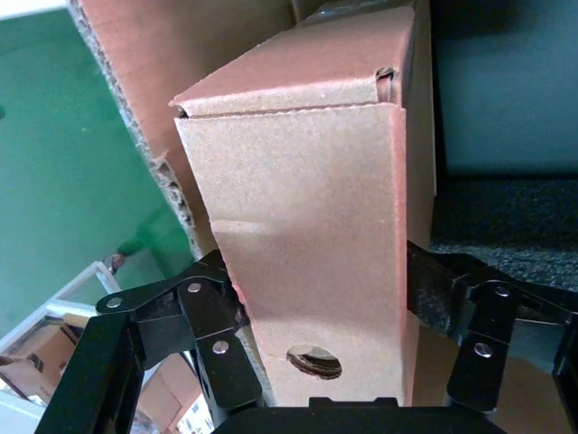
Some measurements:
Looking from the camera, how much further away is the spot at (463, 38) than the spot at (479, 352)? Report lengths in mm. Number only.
191

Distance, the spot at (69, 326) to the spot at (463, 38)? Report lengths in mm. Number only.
1673

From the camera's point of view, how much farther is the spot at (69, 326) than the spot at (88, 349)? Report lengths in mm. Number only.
1429

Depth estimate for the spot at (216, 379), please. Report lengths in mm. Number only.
86

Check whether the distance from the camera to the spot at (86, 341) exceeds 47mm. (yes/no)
yes

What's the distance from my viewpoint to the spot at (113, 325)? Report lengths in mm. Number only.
106

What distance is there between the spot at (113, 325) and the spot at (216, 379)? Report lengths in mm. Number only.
37

